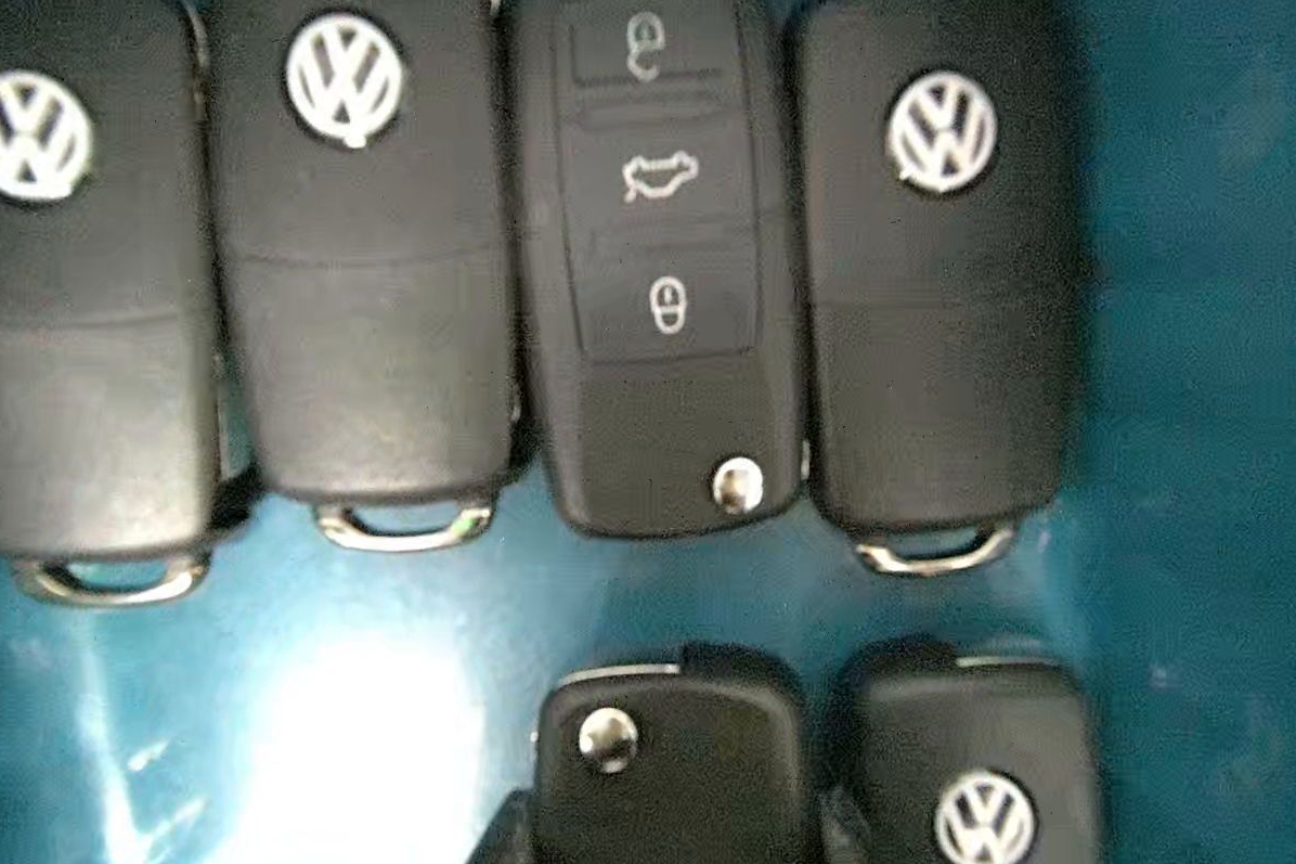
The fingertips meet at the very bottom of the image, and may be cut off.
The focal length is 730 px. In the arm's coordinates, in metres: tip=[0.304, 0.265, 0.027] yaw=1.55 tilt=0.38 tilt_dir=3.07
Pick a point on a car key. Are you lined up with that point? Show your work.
Car key: pixel (668, 771)
Where the gripper would land: (707, 825)
Gap right in the picture ≈ -0.005 m
Gap up in the picture ≈ 0.016 m
Picture right, in the arm's axes = (cos(yaw), sin(yaw)) = (cos(1.55), sin(1.55)) = (0.021, 1.000)
Picture up, in the arm's axes = (-sin(yaw), cos(yaw)) = (-1.000, 0.021)
Move = gap right * picture right + gap up * picture up = -0.005 * (0.021, 1.000) + 0.016 * (-1.000, 0.021) = (-0.016, -0.005) m
Goal = tip + move = (0.304, 0.265) + (-0.016, -0.005) = (0.288, 0.260) m
Distance to move = sqrt((-0.016)^2 + (-0.005)^2) = 0.017 m
Lined up (within 0.02 m)? 0.017 < 0.02, so yes
